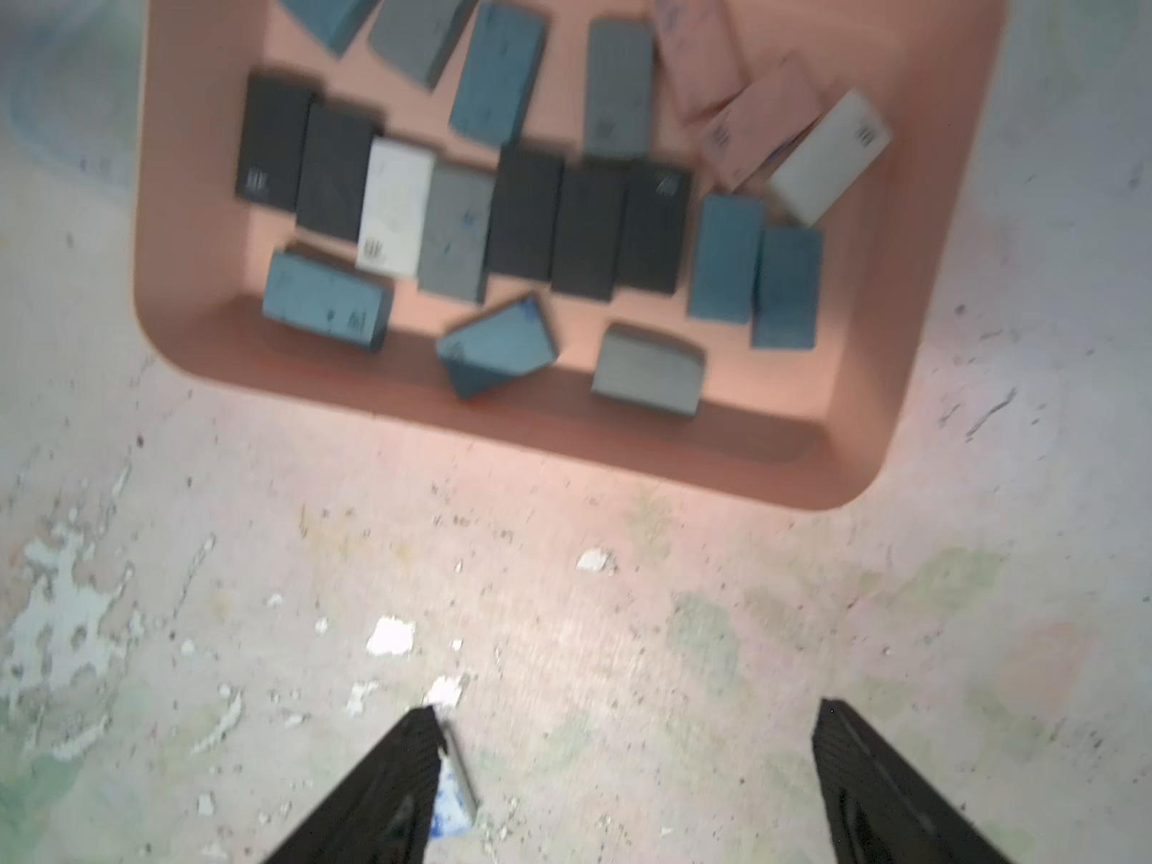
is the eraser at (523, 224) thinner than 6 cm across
Yes.
